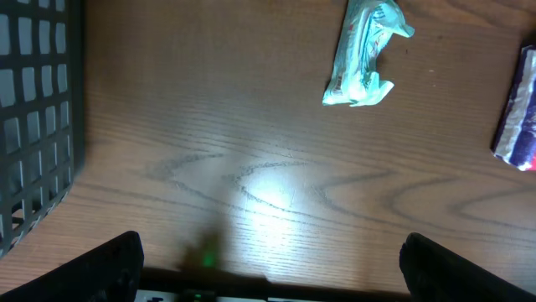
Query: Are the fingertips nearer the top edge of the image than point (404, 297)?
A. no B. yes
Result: B.
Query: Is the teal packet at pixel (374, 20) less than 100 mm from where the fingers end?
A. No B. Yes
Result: A.
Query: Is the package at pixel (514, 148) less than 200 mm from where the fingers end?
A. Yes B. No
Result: B.
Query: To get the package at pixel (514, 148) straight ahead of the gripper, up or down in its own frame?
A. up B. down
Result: B.
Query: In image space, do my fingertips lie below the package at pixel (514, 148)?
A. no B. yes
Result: B.
